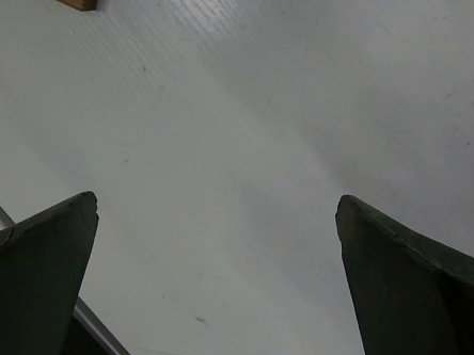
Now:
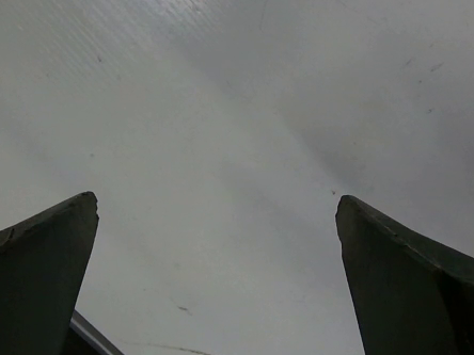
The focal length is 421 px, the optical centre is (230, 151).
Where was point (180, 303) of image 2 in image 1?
[198, 314]
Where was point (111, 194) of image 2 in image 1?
[141, 200]
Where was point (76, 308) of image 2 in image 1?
[92, 310]
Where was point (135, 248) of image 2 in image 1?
[158, 255]
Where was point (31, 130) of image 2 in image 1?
[69, 131]
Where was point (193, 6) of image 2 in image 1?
[242, 25]
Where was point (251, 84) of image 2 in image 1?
[291, 104]
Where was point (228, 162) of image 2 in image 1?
[261, 178]
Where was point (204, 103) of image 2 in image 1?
[243, 119]
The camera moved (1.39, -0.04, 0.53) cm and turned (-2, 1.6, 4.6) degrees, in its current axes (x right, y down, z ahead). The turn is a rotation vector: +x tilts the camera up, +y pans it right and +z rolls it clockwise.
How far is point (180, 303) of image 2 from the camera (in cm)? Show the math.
In image 1: (198, 314)
Lens distortion: small
Corrected for the turn = (198, 314) rotated by (2, -1.6, -4.6) degrees = (199, 300)
Disparity in x = 199 - 180 = 19 px
Pixels from centre = 199 - 230 = -31 px
Depth = (focal length * move right - pixels from centre * move ahead) / disparity = (421 * 1.39 - (-31) * 0.53) / 19 = (585.19 - (-16.43)) / 19 = 601.62 / 19 = 31.7 cm
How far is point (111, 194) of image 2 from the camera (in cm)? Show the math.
In image 1: (141, 200)
Lens distortion: small
Corrected for the turn = (141, 200) rotated by (2, -1.6, -4.6) degrees = (133, 193)
Disparity in x = 133 - 111 = 22 px
Pixels from centre = 133 - 230 = -97 px
Depth = (focal length * move right - pixels from centre * move ahead) / disparity = (421 * 1.39 - (-97) * 0.53) / 22 = (585.19 - (-51.41)) / 22 = 636.6 / 22 = 28.9 cm
